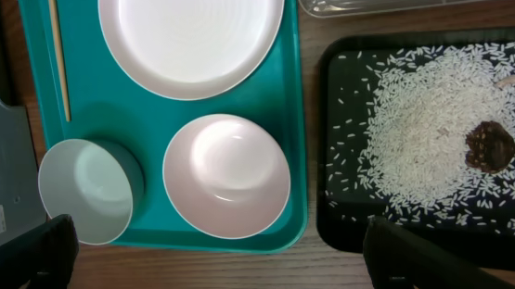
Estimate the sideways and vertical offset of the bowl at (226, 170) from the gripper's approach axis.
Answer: The gripper should go 0.7cm right and 10.3cm down.
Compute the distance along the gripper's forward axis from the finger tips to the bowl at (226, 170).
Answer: Estimated 18.9cm.
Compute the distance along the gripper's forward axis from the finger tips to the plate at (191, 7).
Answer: Estimated 24.7cm.
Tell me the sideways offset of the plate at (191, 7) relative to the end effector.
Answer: It's 2.9cm left.
